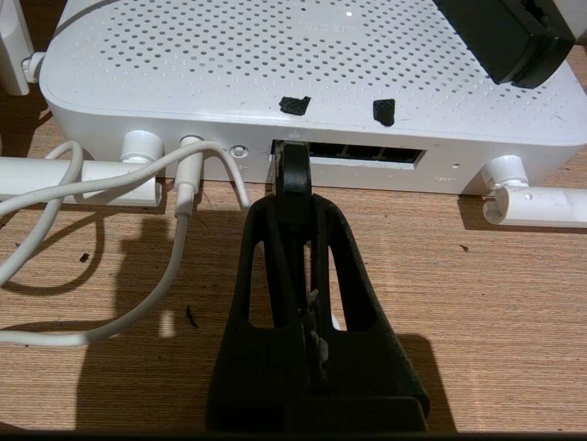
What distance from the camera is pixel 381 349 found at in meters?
0.077

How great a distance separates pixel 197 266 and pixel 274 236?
0.041 metres

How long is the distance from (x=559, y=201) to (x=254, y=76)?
4.39 inches

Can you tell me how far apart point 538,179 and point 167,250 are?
145mm

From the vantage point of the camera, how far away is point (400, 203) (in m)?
0.164

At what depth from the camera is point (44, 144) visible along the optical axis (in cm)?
15.3

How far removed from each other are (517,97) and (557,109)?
1.5cm

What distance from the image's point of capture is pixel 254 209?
11.6 centimetres

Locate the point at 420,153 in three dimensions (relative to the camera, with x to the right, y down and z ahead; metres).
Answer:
(0.046, -0.024, 0.149)

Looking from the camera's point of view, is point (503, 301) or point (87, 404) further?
point (503, 301)

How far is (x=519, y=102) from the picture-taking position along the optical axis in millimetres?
151

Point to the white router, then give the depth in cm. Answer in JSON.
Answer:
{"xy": [295, 61], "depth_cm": 14.3}

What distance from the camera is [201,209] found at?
14.8cm

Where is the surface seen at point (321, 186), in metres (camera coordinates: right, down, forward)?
(0.011, -0.013, 0.162)

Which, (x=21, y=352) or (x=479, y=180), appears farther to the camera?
(x=479, y=180)

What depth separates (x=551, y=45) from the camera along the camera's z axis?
0.447 ft

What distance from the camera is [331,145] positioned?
14.5 cm
